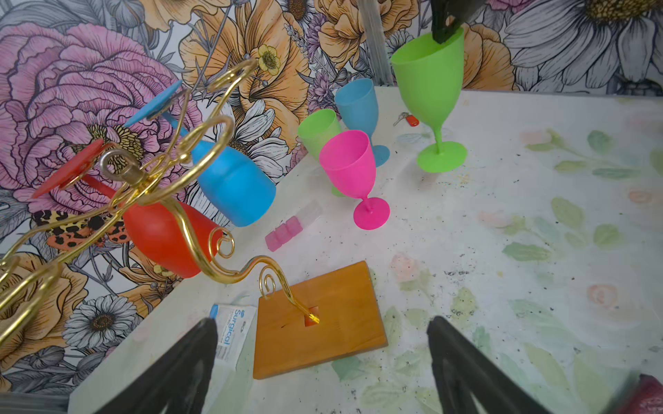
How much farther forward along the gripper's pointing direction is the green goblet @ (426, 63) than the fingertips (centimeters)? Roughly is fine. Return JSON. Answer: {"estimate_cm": 25}
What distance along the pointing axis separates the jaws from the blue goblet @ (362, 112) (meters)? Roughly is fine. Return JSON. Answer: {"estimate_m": 0.42}
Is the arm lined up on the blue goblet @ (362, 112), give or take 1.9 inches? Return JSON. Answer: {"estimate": false}
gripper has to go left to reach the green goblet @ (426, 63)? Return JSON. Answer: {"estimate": false}
